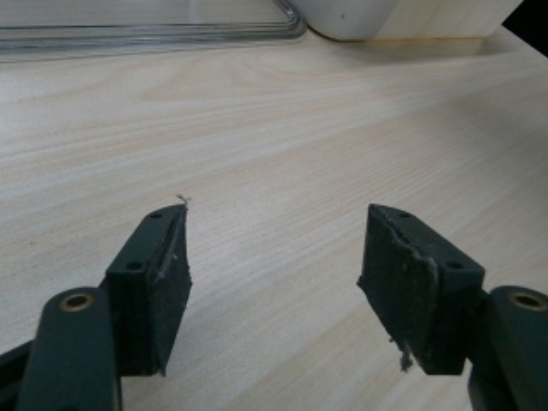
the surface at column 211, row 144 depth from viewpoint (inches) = 6.9
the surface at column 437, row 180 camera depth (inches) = 9.1
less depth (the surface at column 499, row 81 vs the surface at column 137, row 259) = surface at column 137, row 259
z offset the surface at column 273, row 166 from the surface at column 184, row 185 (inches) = 1.1
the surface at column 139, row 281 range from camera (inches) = 2.6
